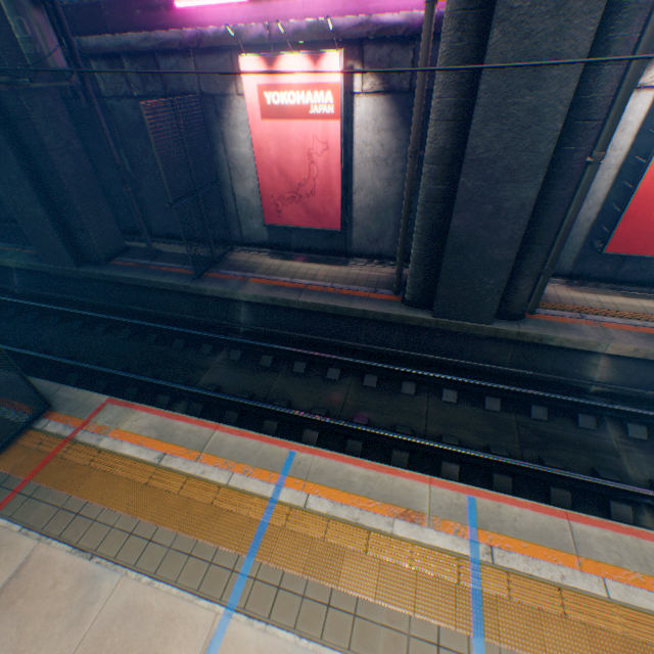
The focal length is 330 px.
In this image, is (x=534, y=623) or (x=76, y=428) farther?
(x=76, y=428)

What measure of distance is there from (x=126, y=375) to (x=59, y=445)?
278 centimetres

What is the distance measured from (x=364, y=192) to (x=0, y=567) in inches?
431

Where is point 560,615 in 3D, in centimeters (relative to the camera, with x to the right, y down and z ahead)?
(290, 359, 407)

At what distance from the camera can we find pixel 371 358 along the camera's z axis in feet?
31.2

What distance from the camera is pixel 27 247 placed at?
1341cm

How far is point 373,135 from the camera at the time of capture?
29.7 feet

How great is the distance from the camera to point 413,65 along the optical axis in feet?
25.9

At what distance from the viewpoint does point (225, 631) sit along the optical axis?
13.3 feet

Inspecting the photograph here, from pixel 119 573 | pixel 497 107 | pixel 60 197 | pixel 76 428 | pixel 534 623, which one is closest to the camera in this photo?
pixel 534 623

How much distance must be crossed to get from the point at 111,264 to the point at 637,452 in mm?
16200

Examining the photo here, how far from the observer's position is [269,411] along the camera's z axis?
7934 mm

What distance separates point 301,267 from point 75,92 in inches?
364

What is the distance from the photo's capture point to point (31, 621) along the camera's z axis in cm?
416

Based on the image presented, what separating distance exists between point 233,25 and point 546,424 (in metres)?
12.8

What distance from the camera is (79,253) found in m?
11.9

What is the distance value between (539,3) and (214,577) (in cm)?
966

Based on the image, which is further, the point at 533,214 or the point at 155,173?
the point at 155,173

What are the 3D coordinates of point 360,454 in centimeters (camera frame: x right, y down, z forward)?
(72, 277, 712)

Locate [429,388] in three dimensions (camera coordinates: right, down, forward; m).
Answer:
(2.68, 1.62, 8.55)

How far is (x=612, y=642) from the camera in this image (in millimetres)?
3869

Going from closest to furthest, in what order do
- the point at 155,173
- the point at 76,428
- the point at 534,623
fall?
1. the point at 534,623
2. the point at 76,428
3. the point at 155,173

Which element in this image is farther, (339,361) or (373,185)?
(373,185)
